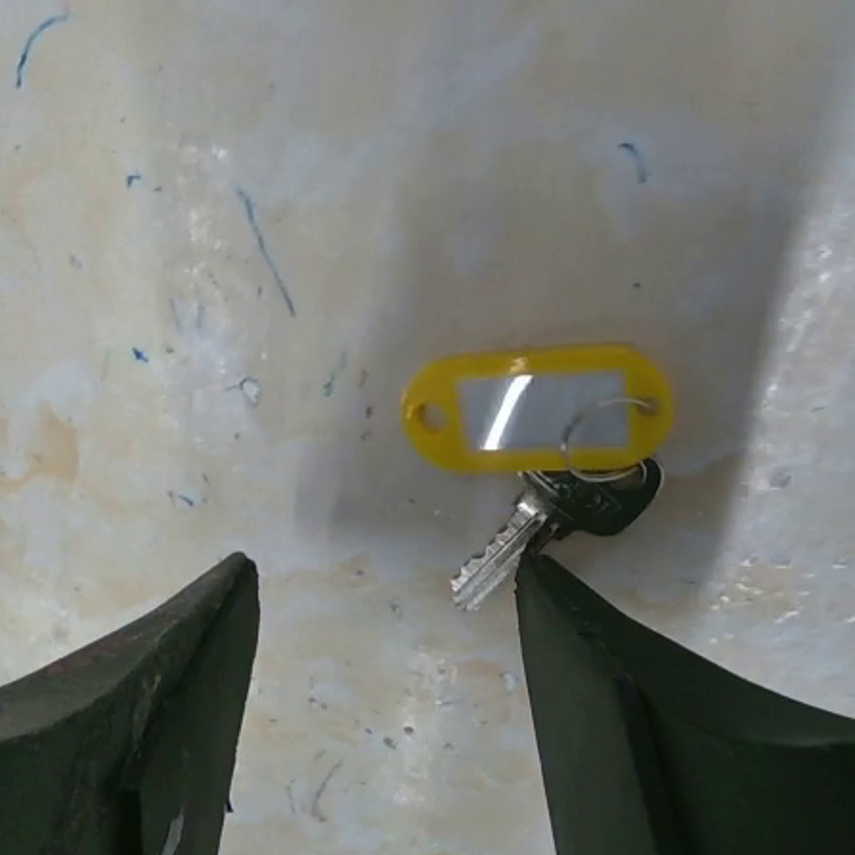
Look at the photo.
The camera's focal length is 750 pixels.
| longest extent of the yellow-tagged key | 0.05 metres |
